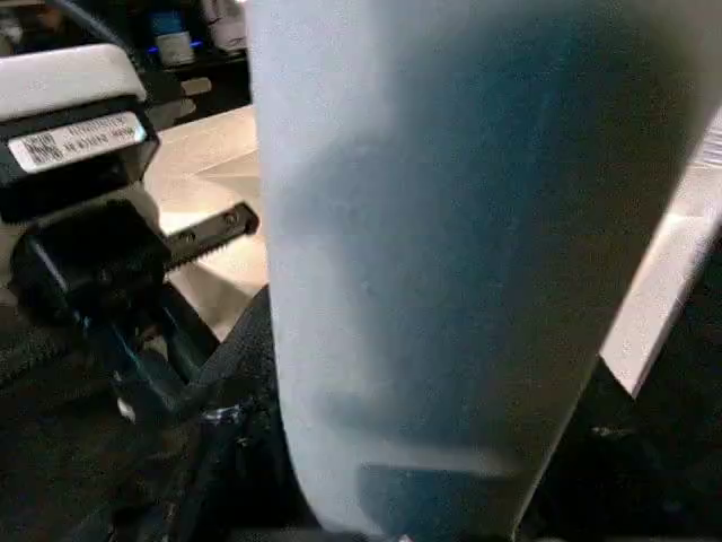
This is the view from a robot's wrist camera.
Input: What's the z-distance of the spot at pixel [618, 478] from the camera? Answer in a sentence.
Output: I'd estimate 6.6 cm.
